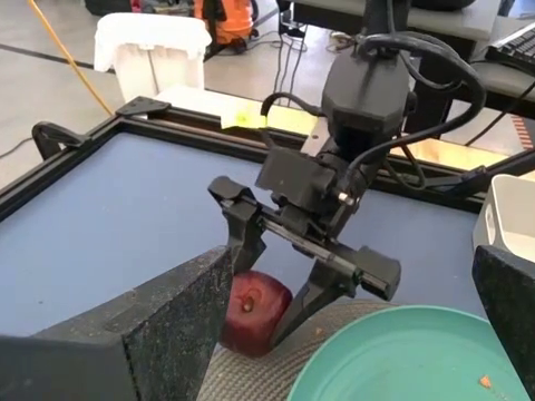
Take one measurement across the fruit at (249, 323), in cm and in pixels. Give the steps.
Real size: about 6.0 cm
Edge pixels: (239, 352), (267, 276)
Apparent size = sqrt((267 - 239)^2 + (352 - 276)^2) = 81 px
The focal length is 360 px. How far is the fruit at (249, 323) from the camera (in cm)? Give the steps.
Depth = focal length * real size / apparent size = 360 * 6.0 / 81 = 26.7 cm
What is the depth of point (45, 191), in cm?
43.9
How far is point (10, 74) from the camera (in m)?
2.442
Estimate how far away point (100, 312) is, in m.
0.065
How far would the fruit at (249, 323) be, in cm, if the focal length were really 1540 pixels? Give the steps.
Depth = focal length * real size / apparent size = 1540 * 6.0 / 81 = 114.1 cm
